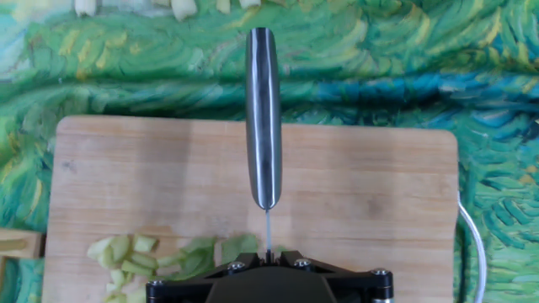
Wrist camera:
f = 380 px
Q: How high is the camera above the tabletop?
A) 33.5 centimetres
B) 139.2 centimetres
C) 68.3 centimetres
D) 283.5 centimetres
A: A
